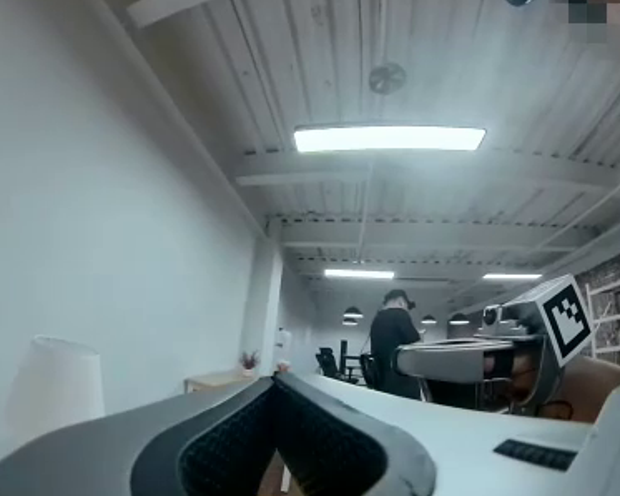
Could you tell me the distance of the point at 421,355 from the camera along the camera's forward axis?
0.664ft

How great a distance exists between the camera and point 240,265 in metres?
2.866

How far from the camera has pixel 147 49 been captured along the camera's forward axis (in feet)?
3.406

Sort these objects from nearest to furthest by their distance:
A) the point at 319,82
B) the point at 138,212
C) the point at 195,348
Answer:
the point at 138,212, the point at 319,82, the point at 195,348

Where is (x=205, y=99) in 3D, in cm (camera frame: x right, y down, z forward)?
(-81.3, -120.2, 171.5)

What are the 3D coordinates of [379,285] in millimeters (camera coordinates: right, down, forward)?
(1421, 757, 5045)

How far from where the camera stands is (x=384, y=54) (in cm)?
140.5

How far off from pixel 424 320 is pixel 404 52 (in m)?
4.642

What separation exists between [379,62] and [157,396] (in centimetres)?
281.9

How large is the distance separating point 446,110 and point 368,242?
6.787 feet

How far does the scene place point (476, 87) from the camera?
5.020ft

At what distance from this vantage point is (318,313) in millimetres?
5419

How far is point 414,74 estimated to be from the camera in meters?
1.521

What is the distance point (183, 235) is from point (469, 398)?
1.965 meters

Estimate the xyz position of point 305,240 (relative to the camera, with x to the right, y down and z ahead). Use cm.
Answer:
(-7.2, -11.1, 370.5)

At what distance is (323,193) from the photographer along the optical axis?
3058 millimetres

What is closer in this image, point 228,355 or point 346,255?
point 228,355

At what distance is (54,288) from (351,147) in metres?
1.773

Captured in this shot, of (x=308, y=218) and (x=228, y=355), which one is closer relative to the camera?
(x=228, y=355)

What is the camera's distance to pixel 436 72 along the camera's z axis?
1481 mm

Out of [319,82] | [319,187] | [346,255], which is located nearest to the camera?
[319,82]

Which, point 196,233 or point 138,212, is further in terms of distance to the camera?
point 196,233

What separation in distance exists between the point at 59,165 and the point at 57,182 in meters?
0.079
